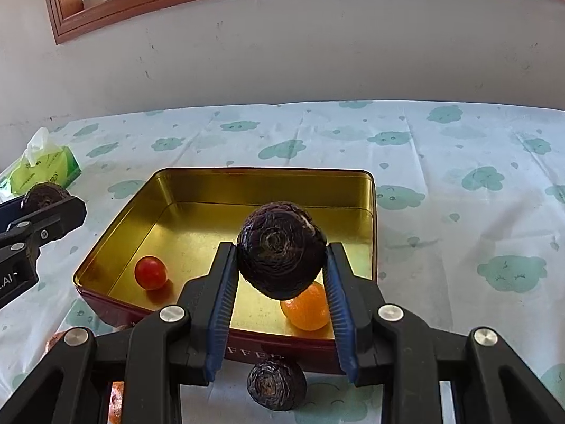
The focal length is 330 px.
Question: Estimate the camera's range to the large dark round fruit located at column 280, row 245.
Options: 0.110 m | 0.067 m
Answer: 0.110 m

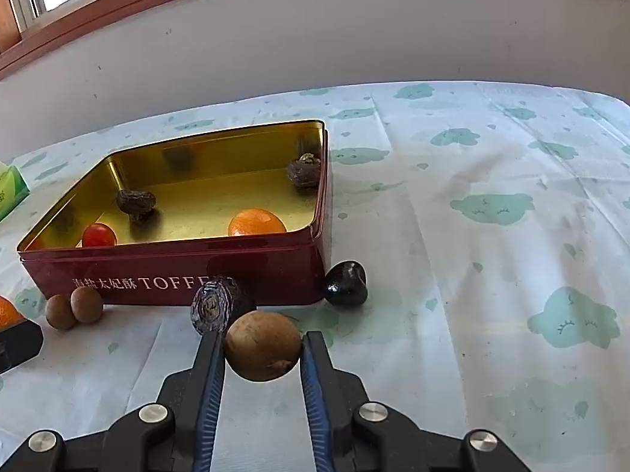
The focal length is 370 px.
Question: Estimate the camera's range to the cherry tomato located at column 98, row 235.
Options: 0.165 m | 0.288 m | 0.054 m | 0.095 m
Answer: 0.288 m

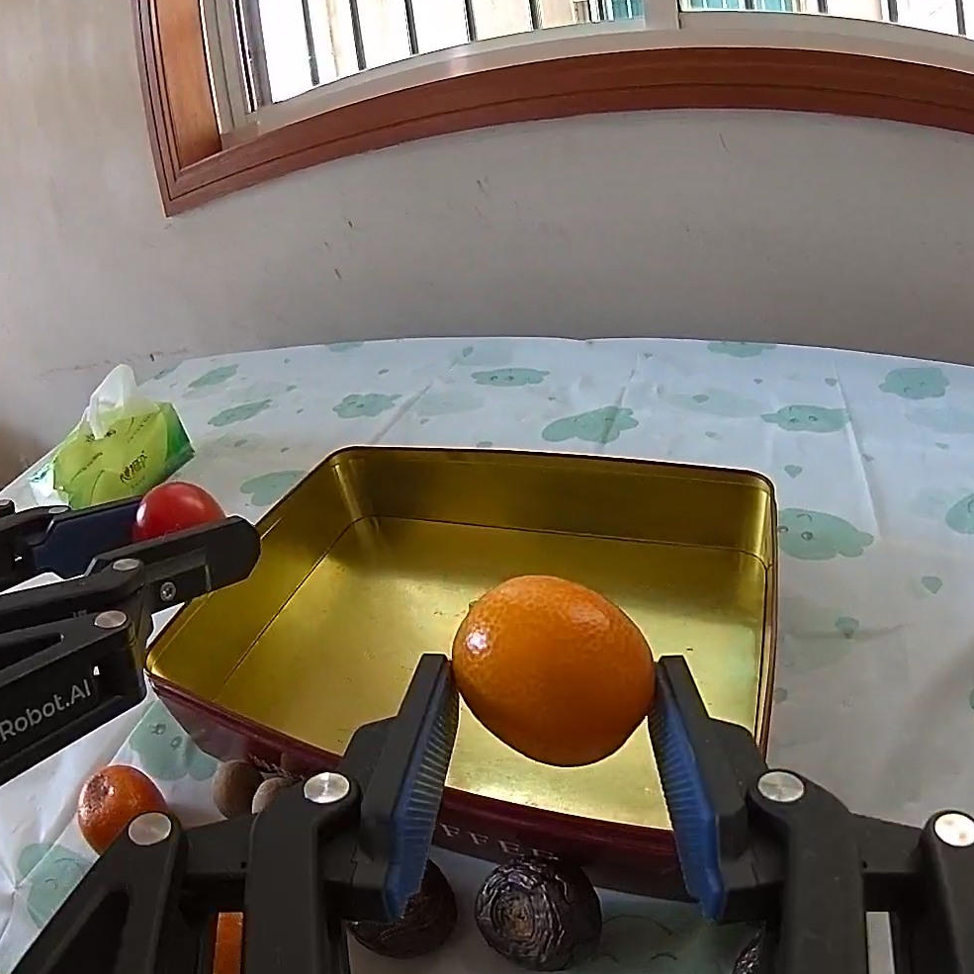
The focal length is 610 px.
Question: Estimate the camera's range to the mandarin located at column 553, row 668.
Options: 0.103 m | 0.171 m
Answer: 0.103 m

